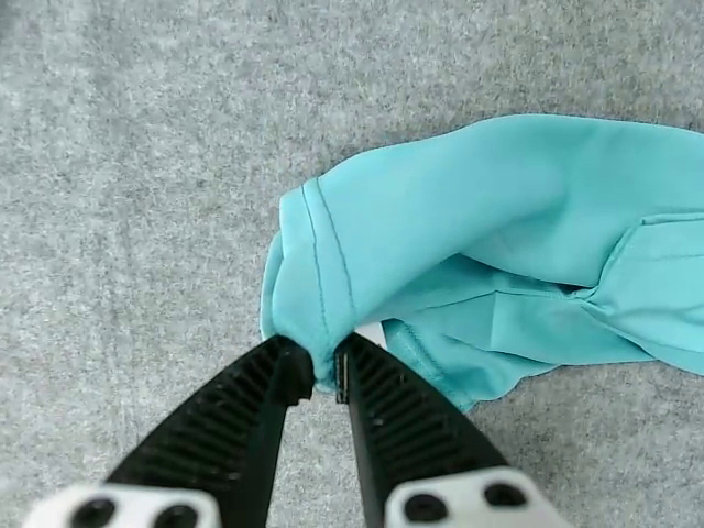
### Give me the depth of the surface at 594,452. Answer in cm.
That's 27.9cm.

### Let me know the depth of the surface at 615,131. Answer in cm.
Maybe 20.9cm.

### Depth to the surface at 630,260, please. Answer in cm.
22.1cm, roughly.

